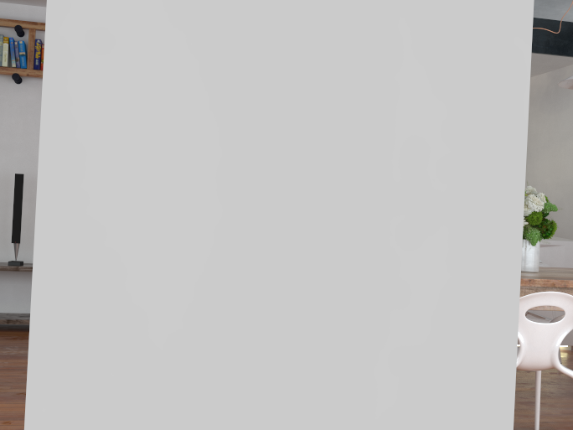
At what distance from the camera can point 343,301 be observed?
47.0 inches

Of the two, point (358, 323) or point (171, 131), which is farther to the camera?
point (358, 323)

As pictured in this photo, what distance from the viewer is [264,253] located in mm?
1164

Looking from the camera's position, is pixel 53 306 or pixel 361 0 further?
pixel 361 0

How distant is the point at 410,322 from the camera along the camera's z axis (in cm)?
122

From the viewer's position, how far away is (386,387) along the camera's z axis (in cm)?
121

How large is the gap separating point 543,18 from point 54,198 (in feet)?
20.6

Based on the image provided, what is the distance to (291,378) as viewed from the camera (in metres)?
1.18

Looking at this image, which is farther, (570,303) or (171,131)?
(570,303)

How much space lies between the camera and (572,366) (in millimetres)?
5269

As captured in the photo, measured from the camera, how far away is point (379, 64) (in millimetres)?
1204

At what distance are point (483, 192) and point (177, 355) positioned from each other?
570 mm

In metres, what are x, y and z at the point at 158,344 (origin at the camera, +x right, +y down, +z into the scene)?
(-0.19, 0.20, 1.13)

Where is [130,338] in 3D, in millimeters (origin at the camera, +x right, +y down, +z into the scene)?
(-235, 185, 1117)

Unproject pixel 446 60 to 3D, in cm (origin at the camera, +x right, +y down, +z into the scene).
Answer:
(26, -26, 123)

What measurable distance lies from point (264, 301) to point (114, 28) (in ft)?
1.55

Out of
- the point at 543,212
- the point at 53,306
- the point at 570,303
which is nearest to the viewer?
the point at 53,306

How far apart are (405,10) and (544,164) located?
21.6 feet

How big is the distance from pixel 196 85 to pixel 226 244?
0.81ft

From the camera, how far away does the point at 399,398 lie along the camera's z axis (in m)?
1.22

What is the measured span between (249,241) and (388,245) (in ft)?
0.76

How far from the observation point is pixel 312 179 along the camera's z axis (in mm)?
1181

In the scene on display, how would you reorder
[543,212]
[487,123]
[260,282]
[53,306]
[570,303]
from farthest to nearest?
[543,212] > [570,303] > [487,123] > [260,282] > [53,306]
